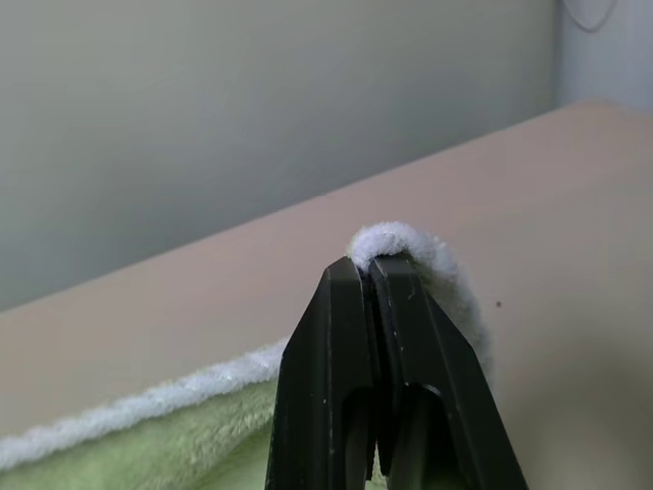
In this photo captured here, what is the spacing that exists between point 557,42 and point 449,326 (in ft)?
3.041

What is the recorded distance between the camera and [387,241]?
0.297 feet

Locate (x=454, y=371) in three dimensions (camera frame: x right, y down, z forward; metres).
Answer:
(0.020, 0.020, 0.062)

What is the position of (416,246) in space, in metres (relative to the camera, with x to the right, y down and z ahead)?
(0.022, 0.001, 0.094)

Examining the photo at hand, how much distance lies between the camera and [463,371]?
63mm

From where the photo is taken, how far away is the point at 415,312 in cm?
7.0

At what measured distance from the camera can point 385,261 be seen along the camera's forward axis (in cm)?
8.6

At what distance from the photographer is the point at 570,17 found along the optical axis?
28.86 inches

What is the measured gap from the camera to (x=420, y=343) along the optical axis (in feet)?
0.211

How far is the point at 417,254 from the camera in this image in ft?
0.308

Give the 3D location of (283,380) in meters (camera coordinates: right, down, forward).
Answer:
(-0.006, 0.022, 0.064)

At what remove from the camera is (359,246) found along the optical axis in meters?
0.091

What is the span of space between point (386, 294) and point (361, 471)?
29 mm

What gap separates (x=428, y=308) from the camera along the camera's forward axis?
71mm
